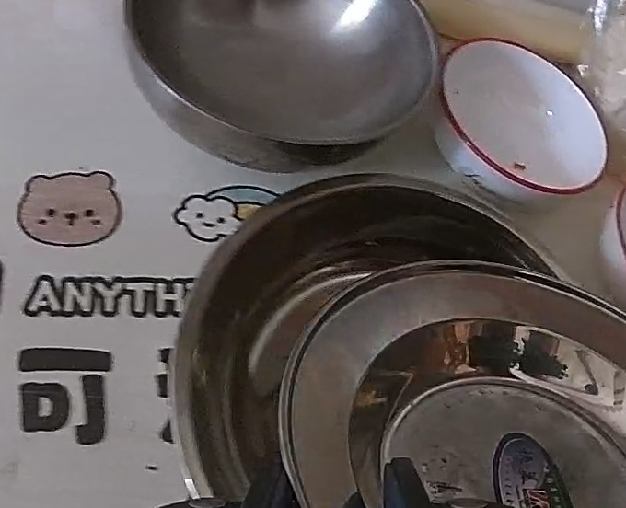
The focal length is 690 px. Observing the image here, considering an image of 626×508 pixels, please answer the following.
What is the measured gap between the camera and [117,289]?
0.799ft

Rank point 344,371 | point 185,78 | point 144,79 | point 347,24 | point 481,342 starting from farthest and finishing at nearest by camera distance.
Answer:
point 347,24 → point 185,78 → point 144,79 → point 481,342 → point 344,371

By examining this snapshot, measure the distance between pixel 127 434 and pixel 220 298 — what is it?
57mm

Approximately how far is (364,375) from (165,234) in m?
0.119

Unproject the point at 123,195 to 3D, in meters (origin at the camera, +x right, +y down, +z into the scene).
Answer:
(-0.074, -0.024, 0.263)

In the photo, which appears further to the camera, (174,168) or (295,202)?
(174,168)

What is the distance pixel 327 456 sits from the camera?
15.1 centimetres

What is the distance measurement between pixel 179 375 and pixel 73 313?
0.062 metres

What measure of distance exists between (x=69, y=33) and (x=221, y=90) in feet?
0.301

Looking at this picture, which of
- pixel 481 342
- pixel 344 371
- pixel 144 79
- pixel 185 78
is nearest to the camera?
pixel 344 371

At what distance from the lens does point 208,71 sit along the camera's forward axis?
10.34 inches

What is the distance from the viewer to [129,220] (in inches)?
10.17

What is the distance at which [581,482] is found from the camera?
17.6 cm

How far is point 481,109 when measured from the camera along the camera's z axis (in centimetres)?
32.0

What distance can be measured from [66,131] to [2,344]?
0.095 meters

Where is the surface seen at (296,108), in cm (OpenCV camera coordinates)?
(-0.7, -5.8, 26.8)

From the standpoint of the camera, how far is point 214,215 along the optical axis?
27.0 centimetres

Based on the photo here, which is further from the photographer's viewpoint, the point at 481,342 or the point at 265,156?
the point at 265,156

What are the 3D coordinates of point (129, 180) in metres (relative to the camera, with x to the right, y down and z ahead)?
(-0.073, -0.030, 0.267)

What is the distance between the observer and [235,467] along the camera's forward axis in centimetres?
19.2

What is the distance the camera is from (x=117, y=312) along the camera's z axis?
0.239m

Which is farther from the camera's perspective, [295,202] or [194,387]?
[295,202]

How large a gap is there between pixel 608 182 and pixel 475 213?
125 millimetres
